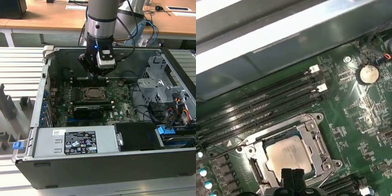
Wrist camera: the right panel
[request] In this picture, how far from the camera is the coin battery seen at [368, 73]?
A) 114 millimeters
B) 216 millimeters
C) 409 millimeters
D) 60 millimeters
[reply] B) 216 millimeters
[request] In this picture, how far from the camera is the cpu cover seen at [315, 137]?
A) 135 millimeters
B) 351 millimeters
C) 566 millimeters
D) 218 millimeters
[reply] D) 218 millimeters
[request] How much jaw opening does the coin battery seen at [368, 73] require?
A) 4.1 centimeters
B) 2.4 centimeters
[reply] B) 2.4 centimeters
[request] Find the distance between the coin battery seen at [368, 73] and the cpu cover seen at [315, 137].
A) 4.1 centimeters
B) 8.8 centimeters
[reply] B) 8.8 centimeters
